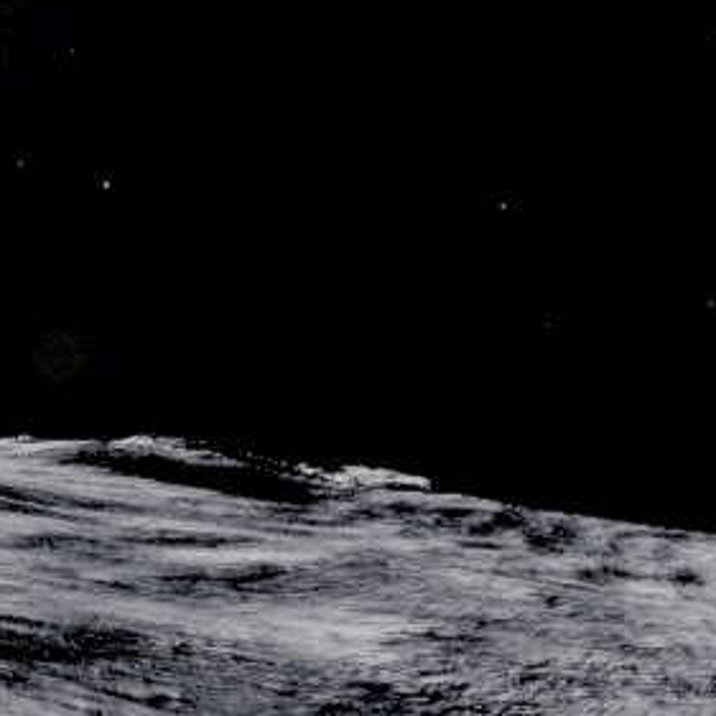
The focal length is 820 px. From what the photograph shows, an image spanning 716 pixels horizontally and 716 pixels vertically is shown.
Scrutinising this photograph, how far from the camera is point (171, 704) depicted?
2864 cm

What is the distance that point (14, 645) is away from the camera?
96.7ft

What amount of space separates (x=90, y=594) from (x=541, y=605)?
47.8m

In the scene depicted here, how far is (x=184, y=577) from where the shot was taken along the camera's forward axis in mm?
63108

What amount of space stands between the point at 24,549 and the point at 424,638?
30749mm

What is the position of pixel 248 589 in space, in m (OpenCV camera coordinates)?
(-8.86, 19.09, 62.95)

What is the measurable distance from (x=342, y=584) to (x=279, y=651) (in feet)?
95.5

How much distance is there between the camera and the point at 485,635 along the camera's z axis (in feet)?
200

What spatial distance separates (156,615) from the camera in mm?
44715

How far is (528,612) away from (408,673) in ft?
104

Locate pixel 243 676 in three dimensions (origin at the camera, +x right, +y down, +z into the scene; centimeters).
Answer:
(-530, 1505, 3573)

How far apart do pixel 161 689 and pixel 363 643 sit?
2249 centimetres

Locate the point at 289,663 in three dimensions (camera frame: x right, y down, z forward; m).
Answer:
(-3.59, 16.24, 40.60)

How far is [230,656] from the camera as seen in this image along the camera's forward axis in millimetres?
38976

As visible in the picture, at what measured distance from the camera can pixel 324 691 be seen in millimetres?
36784

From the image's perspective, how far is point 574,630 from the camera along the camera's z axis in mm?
67490

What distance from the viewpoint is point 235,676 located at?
35369mm
